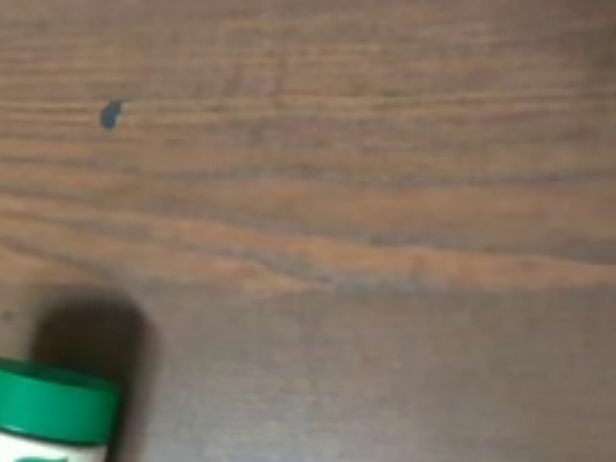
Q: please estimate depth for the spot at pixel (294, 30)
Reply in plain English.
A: The depth is 40.7 cm.
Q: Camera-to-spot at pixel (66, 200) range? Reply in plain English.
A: The depth is 41.5 cm.
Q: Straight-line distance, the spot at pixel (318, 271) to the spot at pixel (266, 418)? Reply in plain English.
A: They're about 7.0 cm apart.
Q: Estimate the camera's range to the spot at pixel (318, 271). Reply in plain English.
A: It's roughly 38.6 cm from the lens.
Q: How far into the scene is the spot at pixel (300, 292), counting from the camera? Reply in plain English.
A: I'd say 38.6 cm.
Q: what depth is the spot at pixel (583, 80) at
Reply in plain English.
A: Somewhere near 37.9 cm.
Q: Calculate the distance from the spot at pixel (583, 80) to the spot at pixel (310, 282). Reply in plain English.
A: It's about 14.3 cm.
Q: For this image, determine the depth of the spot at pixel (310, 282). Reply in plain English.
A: Somewhere near 38.6 cm.
